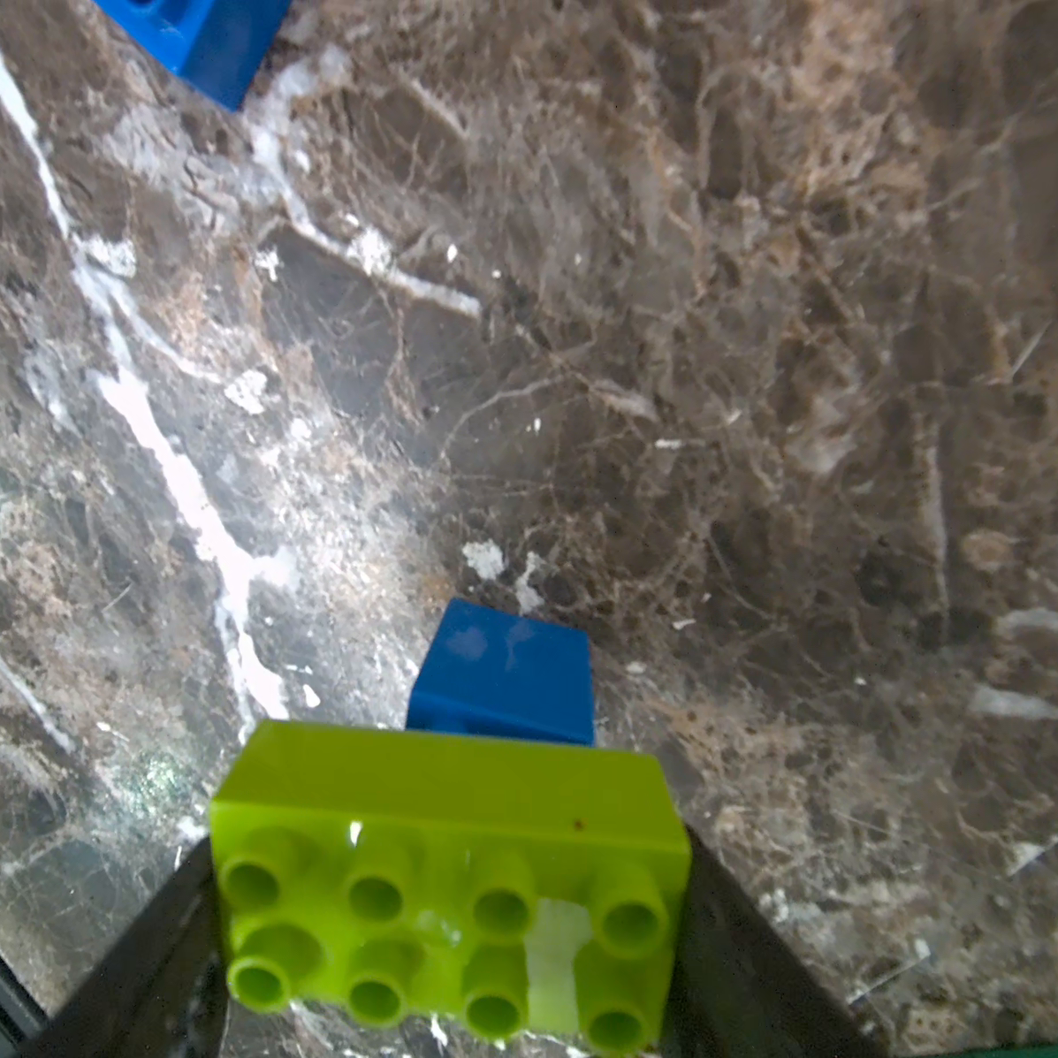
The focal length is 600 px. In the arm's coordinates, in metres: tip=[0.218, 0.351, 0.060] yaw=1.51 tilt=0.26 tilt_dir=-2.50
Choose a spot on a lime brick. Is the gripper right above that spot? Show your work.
Lime brick: pixel (456, 875)
Where the gripper would land: (448, 864)
Gap right in the picture ≈ 0.003 m
Gap up in the picture ≈ 0.011 m
Picture right, in the arm's axes = (cos(yaw), sin(yaw)) = (cos(1.51), sin(1.51)) = (0.061, 0.998)
Picture up, in the arm's axes = (-sin(yaw), cos(yaw)) = (-0.998, 0.061)
Move = gap right × picture right + gap up × picture up = 0.003 × (0.061, 0.998) + 0.011 × (-0.998, 0.061) = (-0.011, 0.004) m
Goal = tip + move = (0.218, 0.351) + (-0.011, 0.004) = (0.207, 0.355) m
Length of the move = √((-0.011)² + 0.004²) = 0.012 m
Lined up (within 0.02 m)? 0.012 < 0.02, so yes
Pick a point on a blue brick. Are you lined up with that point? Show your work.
Blue brick: pixel (503, 680)
Where the gripper would land: (448, 864)
Gap right in the picture ≈ 0.007 m
Gap up in the picture ≈ 0.018 m
Picture right, in the arm's axes = (cos(yaw), sin(yaw)) = (cos(1.51), sin(1.51)) = (0.061, 0.998)
Picture up, in the arm's axes = (-sin(yaw), cos(yaw)) = (-0.998, 0.061)
Move = gap right × picture right + gap up × picture up = 0.007 × (0.061, 0.998) + 0.018 × (-0.998, 0.061) = (-0.018, 0.008) m
Goal = tip + move = (0.218, 0.351) + (-0.018, 0.008) = (0.200, 0.359) m
Length of the move = √((-0.018)² + 0.008²) = 0.01970 m
Lined up (within 0.02 m)? 0.01970 < 0.02, so yes
